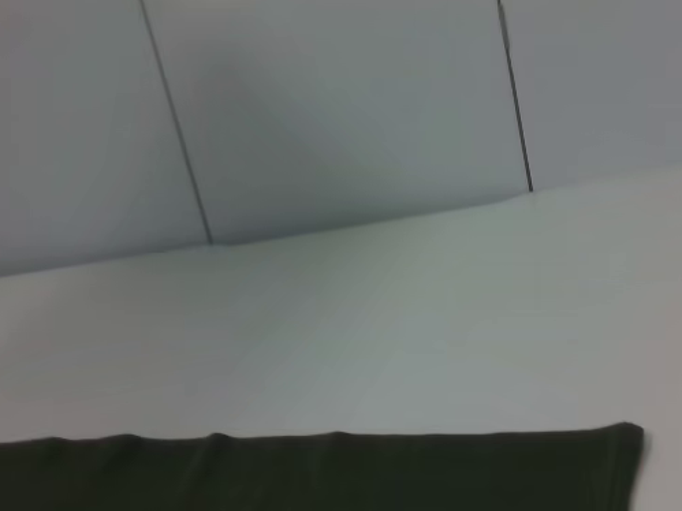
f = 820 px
From the viewpoint of this photo, the spot at pixel (302, 107) is 93.3 centimetres away.
Ranking the spot at pixel (148, 451) and the spot at pixel (562, 227) by depth, the farther comes out as the spot at pixel (562, 227).
Of the spot at pixel (429, 8) and the spot at pixel (614, 334), the one nearer the lens is the spot at pixel (614, 334).
From the lens, the panelled white wall seen at (316, 67) is about 91.0 centimetres away.
Of the spot at pixel (548, 18) and the spot at pixel (365, 420), the camera is closer to the spot at pixel (365, 420).
A straight line from the spot at pixel (429, 8) to the spot at pixel (365, 420) would be 48.9 centimetres long.
